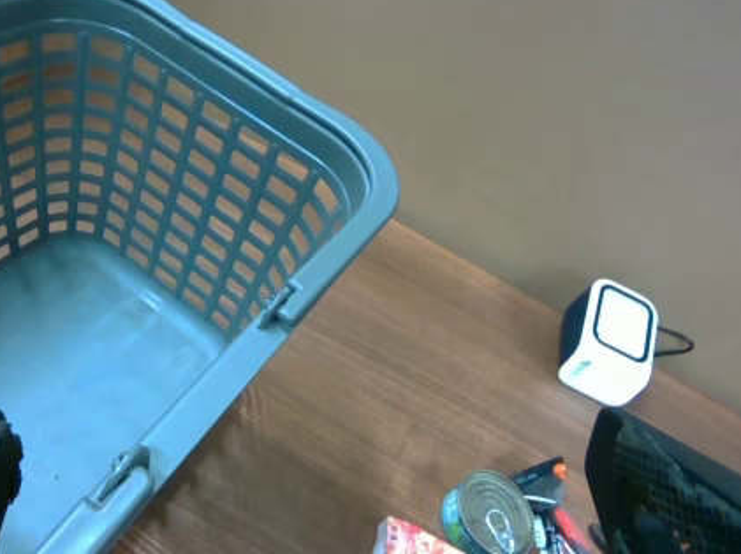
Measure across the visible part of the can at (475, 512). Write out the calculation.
Real span ~ 8.0 cm
Endpoints: (440, 512), (530, 512)
Apparent span = 530 - 440 = 90 px
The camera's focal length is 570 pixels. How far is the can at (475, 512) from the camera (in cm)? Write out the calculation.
Depth = focal length * real span / apparent span = 570 * 8.0 / 90 = 50.7 cm
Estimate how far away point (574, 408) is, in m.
0.657
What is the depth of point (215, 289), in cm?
50.8
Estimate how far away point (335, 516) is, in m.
0.488
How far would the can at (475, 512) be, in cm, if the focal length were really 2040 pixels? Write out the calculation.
Depth = focal length * real span / apparent span = 2040 * 8.0 / 90 = 181.3 cm
